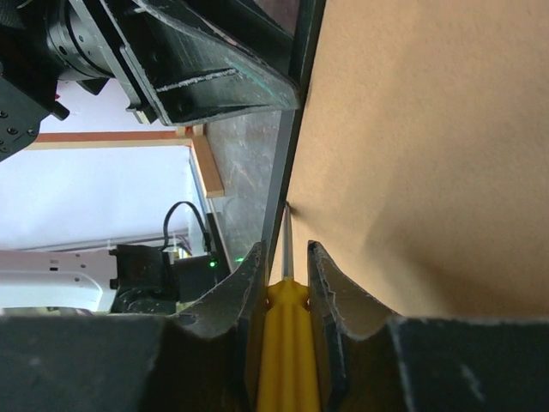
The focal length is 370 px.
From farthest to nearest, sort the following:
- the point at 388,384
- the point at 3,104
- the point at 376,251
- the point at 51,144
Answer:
the point at 51,144 → the point at 3,104 → the point at 376,251 → the point at 388,384

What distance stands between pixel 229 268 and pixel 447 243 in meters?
0.434

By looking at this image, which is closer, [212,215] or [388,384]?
[388,384]

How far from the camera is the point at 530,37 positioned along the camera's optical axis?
0.080 metres

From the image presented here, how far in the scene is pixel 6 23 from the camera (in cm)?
23.5

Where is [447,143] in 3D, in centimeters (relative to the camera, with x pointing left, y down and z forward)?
(-5.0, -1.8, 10.5)

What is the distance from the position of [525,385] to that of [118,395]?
0.108 ft

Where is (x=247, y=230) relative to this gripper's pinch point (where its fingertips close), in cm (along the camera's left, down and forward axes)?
(3.5, 0.9, 25.5)

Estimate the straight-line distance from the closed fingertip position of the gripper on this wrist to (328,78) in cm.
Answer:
7.9

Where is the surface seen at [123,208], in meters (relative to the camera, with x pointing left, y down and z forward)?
(0.324, 0.005, 0.811)

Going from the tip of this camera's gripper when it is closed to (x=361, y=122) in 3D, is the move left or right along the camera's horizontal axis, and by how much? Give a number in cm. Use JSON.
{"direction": "right", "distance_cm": 2.8}

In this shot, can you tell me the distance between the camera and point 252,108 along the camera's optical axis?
0.205m

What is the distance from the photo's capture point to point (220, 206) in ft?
1.716

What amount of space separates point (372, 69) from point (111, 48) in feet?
0.464

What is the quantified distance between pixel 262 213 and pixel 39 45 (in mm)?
206

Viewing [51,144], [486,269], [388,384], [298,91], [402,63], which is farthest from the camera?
[51,144]

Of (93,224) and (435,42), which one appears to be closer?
(435,42)

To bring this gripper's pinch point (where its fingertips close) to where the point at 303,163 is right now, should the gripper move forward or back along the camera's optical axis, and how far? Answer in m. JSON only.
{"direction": "forward", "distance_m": 0.053}

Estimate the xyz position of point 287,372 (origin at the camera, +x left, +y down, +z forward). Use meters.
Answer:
(-0.003, 0.038, 0.085)

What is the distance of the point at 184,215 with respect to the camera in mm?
847

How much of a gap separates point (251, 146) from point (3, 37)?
197 mm

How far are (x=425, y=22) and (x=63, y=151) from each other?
2.349 feet

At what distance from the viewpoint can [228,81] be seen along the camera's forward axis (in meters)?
0.201

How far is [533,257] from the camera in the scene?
3.31 inches

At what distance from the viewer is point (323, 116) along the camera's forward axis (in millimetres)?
174

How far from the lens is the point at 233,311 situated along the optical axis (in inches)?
3.11

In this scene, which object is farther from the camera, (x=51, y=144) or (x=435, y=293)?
(x=51, y=144)
